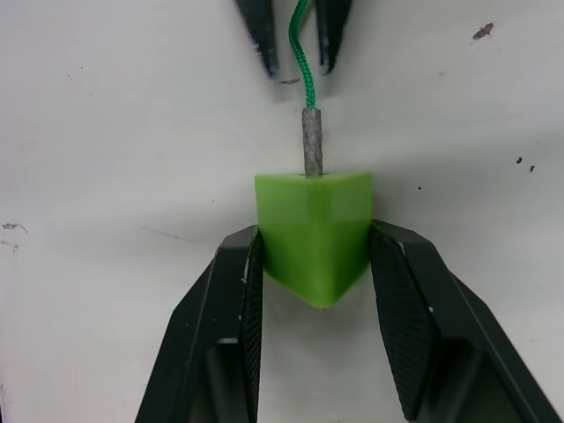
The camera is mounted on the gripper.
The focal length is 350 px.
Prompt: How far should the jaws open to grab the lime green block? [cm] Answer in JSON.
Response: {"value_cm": 2.7}

